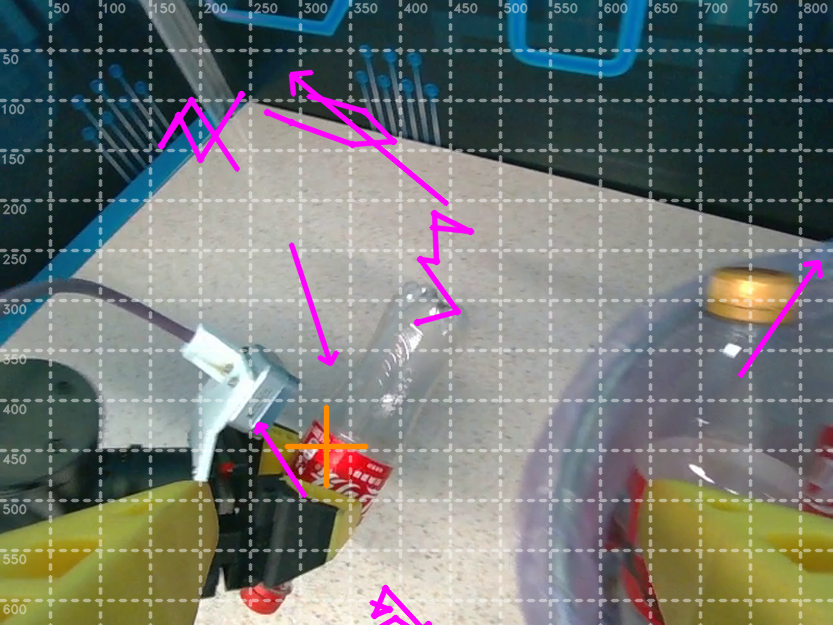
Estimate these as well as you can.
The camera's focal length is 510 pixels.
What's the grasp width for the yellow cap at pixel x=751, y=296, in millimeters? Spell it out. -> Twenty-one millimetres
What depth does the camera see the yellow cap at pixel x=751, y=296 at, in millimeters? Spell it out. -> One hundred ninety-five millimetres
